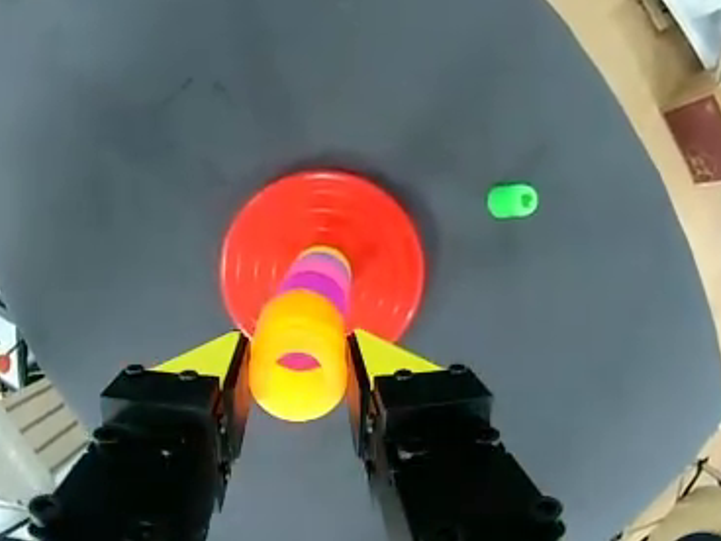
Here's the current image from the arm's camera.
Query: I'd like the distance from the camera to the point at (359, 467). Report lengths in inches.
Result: The point at (359, 467) sits about 15.1 in away.
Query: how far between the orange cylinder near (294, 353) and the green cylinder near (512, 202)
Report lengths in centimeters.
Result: Roughly 26.4 cm.
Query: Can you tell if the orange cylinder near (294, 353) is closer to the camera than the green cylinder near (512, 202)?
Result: Yes.
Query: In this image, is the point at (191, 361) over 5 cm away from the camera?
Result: Yes.
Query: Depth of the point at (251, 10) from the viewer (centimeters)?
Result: I'd estimate 31.8 cm.
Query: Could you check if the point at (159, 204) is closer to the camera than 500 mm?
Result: Yes.
